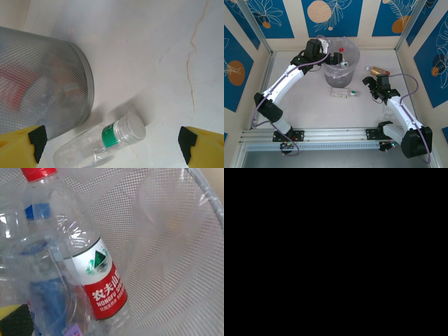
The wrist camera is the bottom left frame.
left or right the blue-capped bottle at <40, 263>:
left
